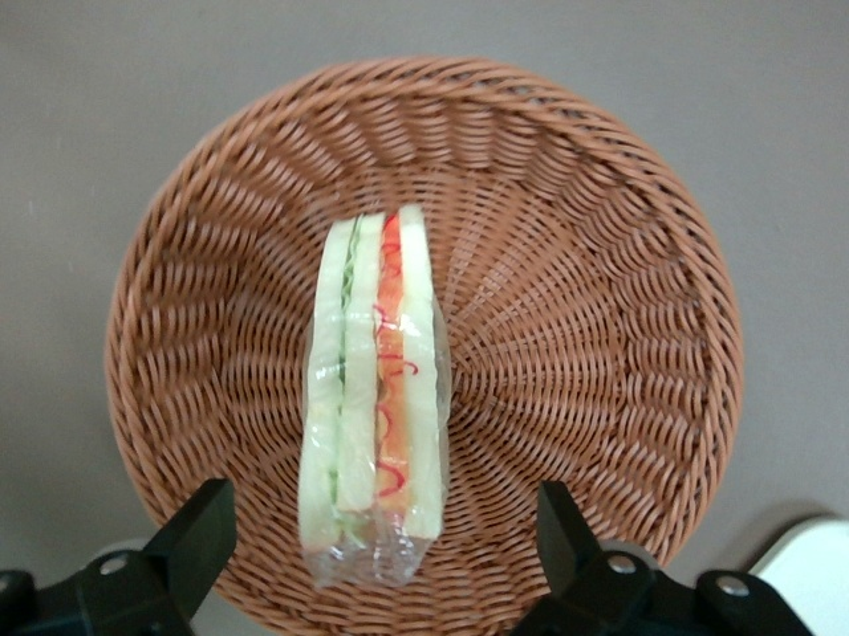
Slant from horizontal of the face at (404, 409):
42 degrees
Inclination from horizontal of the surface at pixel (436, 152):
59 degrees
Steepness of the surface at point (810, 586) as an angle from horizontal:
0 degrees
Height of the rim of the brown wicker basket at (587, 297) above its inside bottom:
46 mm
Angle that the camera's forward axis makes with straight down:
9 degrees
